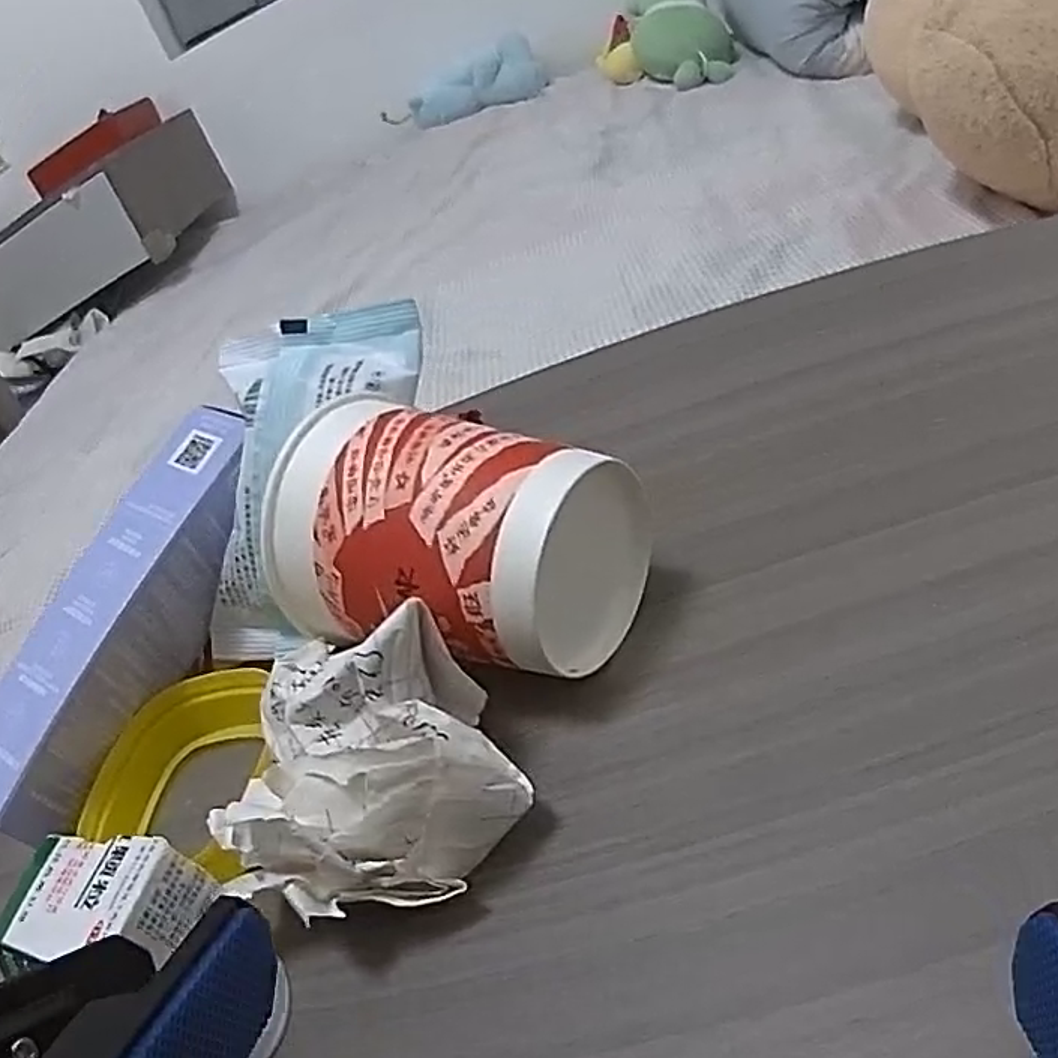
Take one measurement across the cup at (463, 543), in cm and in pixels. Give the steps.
True size: about 10.0 cm
Opposite edges: (262, 503), (646, 580)
Size in pixels = sqrt((646 - 262)^2 + (580 - 503)^2) = 392 px
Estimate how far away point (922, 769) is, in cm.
18.1
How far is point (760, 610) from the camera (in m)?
0.226
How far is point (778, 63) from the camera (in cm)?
103.6
